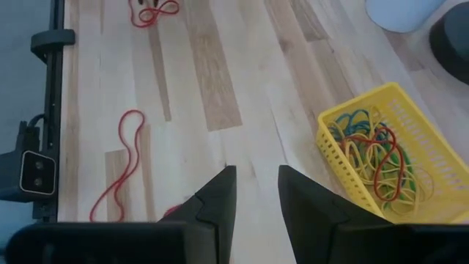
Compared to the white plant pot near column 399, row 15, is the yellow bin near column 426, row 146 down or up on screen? Down.
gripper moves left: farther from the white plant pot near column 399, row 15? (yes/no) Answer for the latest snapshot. Yes.
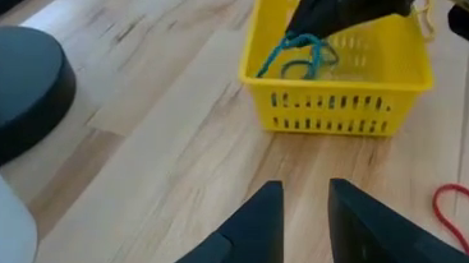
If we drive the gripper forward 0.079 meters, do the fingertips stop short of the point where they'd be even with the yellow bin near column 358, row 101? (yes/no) Yes.
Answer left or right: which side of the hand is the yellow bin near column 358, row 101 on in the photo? Right.
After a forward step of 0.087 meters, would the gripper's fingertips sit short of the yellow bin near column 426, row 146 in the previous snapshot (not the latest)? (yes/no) Yes.
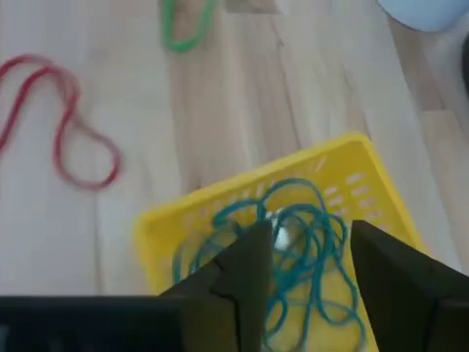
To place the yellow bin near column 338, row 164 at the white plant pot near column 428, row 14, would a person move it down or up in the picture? Up.
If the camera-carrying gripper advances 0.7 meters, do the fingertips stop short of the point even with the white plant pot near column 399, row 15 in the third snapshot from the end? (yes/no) No.
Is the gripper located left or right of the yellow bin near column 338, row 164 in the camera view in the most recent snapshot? Left.
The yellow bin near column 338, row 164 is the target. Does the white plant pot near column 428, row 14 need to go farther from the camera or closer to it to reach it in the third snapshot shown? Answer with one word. Closer.
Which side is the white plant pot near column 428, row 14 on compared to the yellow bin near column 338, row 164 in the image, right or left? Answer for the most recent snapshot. Right.
